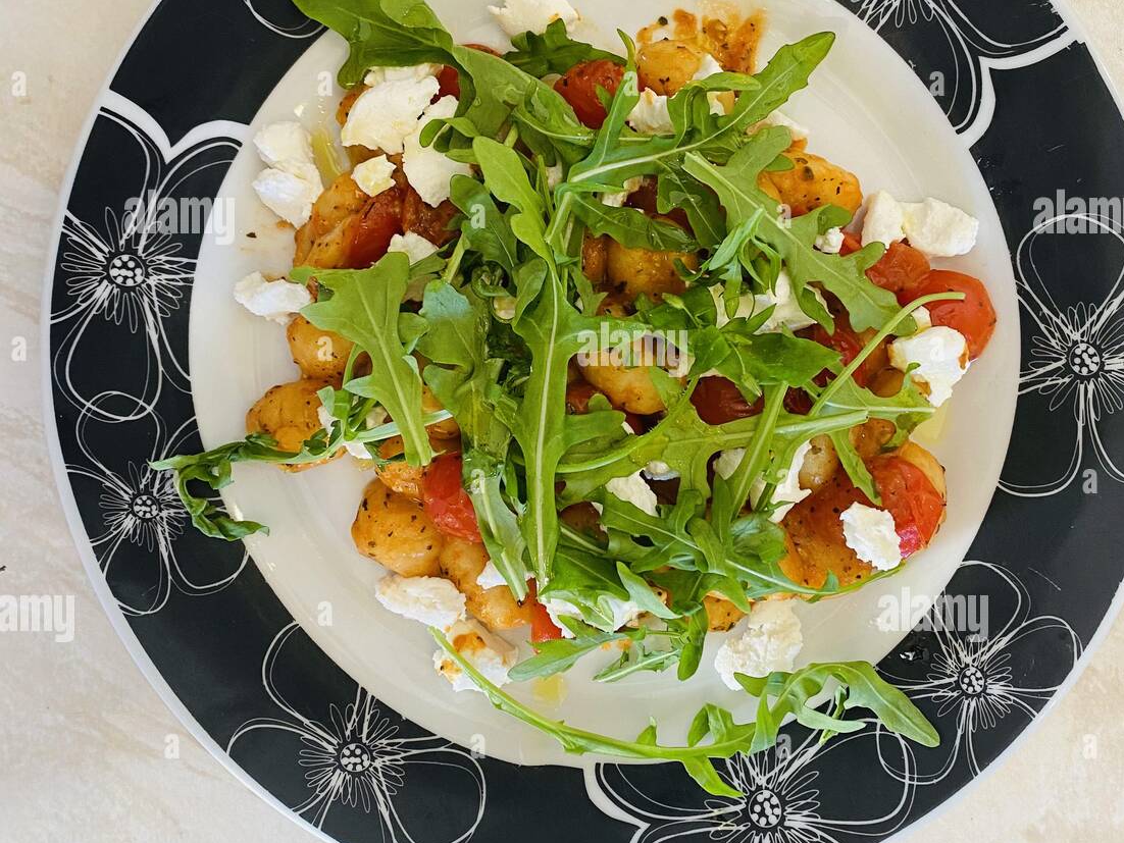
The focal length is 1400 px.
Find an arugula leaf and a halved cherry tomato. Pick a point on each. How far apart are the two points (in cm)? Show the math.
Arugula leaf: pixel (720, 723), depth: about 33.0 cm
Halved cherry tomato: pixel (958, 310), depth: about 33.2 cm
Offset in the image plane: about 11.3 cm
Depth offset = 33.2 - 33.0 = 0.2 cm
Total distance = sqrt(offset in the image plane^2 + depth offset^2) = sqrt(11.3^2 + 0.2^2) = 11.3 cm
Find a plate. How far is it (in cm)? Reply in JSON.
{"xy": [874, 106], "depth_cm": 34.3}
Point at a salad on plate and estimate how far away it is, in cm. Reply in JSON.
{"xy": [603, 360], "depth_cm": 32.0}
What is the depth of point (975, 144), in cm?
33.8
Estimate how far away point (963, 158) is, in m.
0.339
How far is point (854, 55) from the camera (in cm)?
33.9
